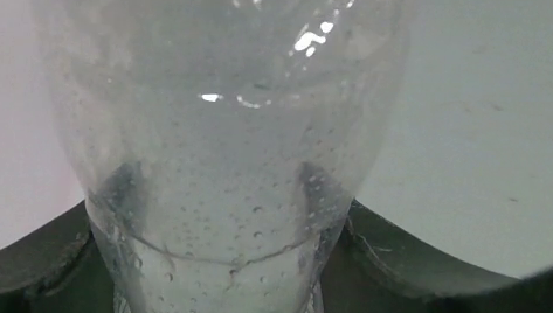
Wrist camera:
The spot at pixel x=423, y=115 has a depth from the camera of 32.9 cm.
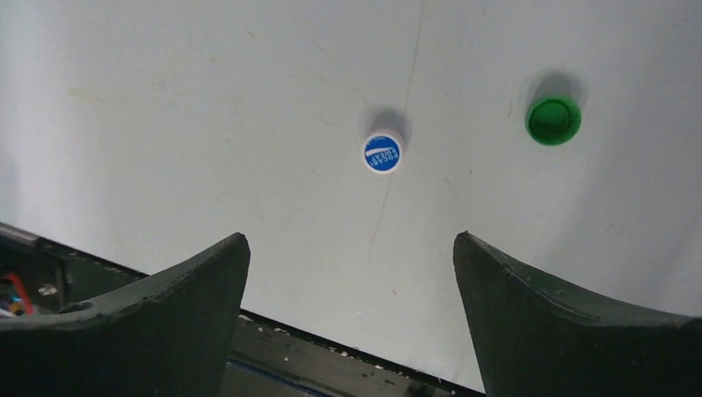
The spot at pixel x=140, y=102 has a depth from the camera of 30.3 cm.
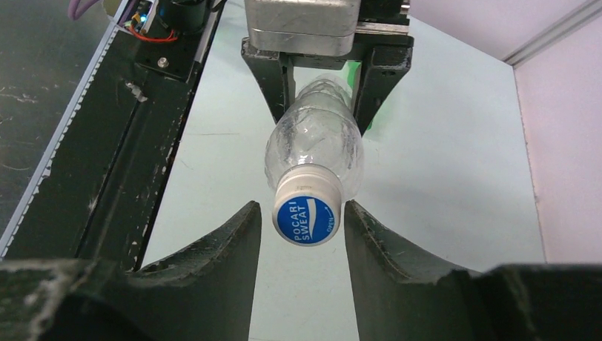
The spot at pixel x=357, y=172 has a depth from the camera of 17.5 cm.
